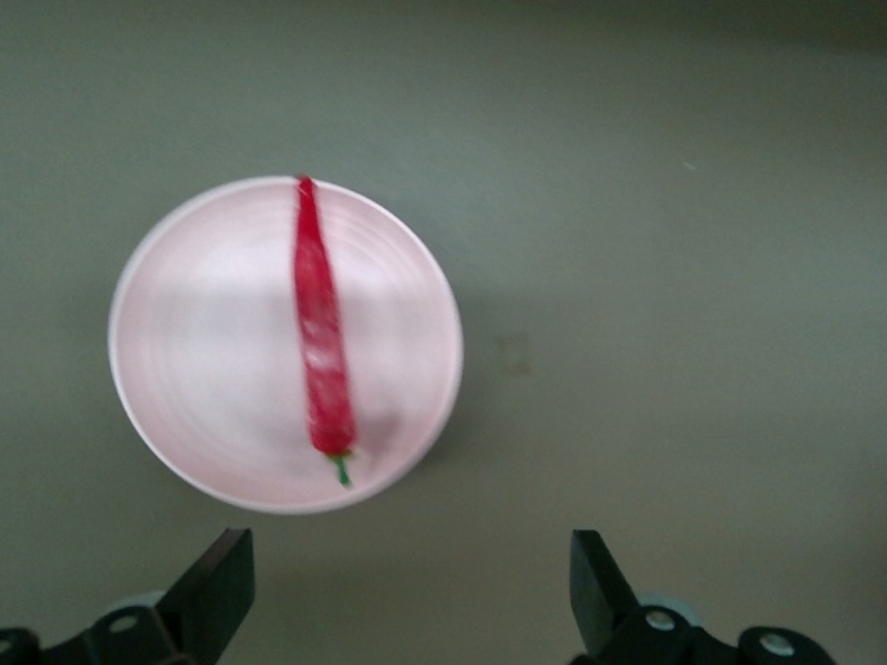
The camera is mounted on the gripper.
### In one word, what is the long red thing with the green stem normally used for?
Cooking

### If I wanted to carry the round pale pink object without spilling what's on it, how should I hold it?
Keep it level and hold it by the rim on both sides.

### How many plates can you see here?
Just one

### How far is the pink plate at (180, 348) beyond where the jaws currently end, along the gripper axis in centimetres?
Approx. 15.7cm

### What planar nudge makes the fingers point straight at the pink plate at (180, 348) in centimetres?
Left: 14.8cm / up: 4.3cm

